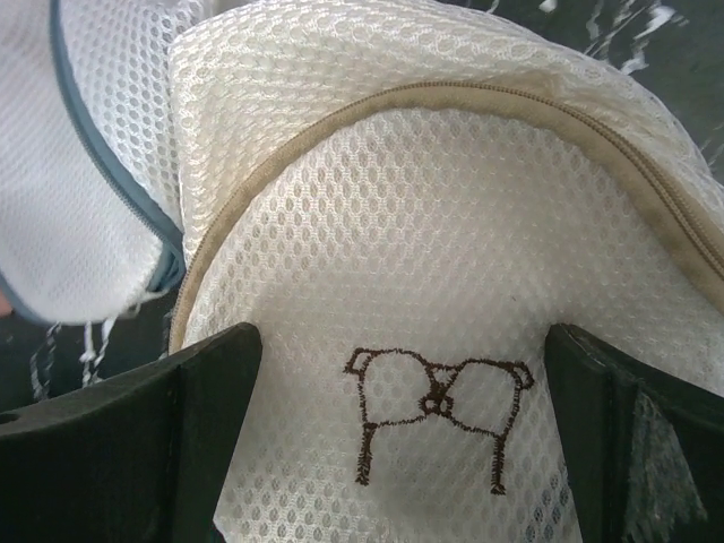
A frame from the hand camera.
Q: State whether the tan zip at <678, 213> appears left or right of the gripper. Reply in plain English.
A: Compared with the jaws, the tan zip at <678, 213> is off to the right.
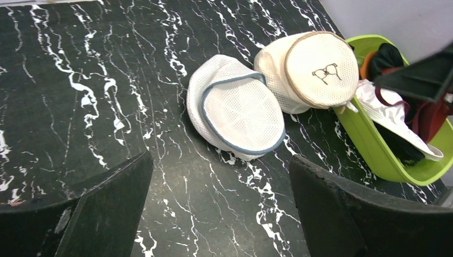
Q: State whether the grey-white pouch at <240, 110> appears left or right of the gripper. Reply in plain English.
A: Compared with the jaws, the grey-white pouch at <240, 110> is off to the right.
